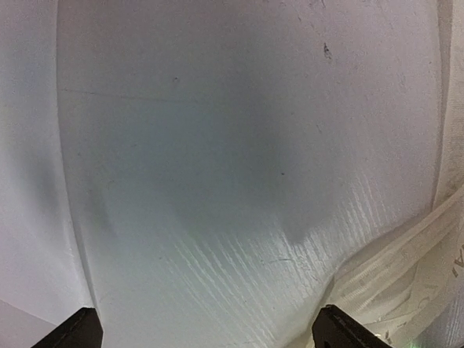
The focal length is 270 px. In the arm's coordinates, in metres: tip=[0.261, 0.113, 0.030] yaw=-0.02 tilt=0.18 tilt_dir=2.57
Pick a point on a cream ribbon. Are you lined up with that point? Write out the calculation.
Cream ribbon: at (401, 271)
Where the gripper would land: (222, 267)
Error right in the image: about 0.095 m
Error up in the image: about 0.002 m
Image right, in the arm's axes = (cos(yaw), sin(yaw)) = (cos(-0.02), sin(-0.02)) = (1.000, -0.020)
Image up, in the arm's axes = (-sin(yaw), cos(yaw)) = (0.020, 1.000)
Move = error right * image right + error up * image up = 0.095 * (1.000, -0.020) + 0.002 * (0.020, 1.000) = (0.095, 0.000) m
Target = tip + move = (0.261, 0.113) + (0.095, 0.000) = (0.356, 0.113) m
Length of the move = sqrt(0.095^2 + 0.000^2) = 0.095 m
Lined up (within 0.02 m)? 0.095 >= 0.02, so no
